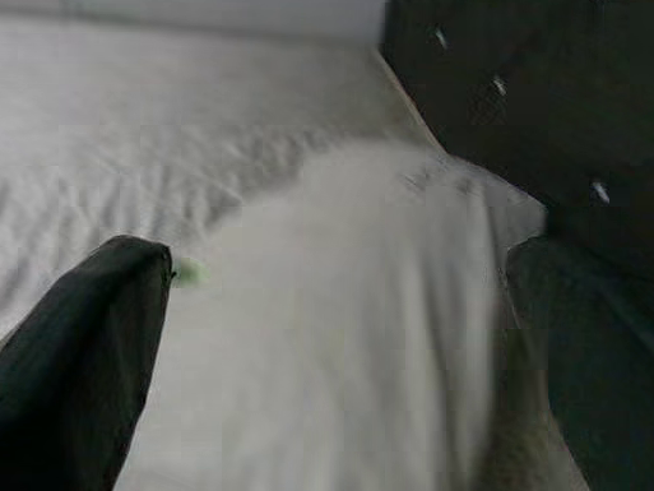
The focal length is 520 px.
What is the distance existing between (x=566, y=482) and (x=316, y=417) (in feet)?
0.95

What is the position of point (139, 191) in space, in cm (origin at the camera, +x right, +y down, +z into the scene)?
(-27.7, -7.9, 75.0)

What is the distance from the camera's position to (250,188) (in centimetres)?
79.2

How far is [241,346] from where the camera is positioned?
37.9cm

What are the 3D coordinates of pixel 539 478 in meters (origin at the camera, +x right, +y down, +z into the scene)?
(0.193, 0.212, 0.493)

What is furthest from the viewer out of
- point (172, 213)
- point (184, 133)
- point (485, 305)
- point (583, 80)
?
point (184, 133)

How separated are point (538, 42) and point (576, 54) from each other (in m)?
0.09

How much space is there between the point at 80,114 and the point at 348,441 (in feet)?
2.65

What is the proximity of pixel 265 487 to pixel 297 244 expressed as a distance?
0.21 metres

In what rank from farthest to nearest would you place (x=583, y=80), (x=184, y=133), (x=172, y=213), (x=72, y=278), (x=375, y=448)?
(x=184, y=133), (x=172, y=213), (x=583, y=80), (x=375, y=448), (x=72, y=278)

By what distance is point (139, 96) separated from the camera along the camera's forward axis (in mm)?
976

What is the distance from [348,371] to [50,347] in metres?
0.32

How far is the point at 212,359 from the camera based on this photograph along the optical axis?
373mm

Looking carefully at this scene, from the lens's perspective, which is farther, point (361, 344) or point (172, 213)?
point (172, 213)

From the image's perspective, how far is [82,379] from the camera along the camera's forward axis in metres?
0.06

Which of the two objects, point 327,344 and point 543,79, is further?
point 543,79

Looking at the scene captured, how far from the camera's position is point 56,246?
0.64 m

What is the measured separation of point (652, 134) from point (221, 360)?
0.45m

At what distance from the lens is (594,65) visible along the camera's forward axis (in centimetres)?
58.1

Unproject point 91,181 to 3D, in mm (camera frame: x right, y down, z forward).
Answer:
(-352, -95, 754)

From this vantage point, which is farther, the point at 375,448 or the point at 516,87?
the point at 516,87

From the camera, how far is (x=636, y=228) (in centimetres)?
52.8

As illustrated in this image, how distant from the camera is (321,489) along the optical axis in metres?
0.32
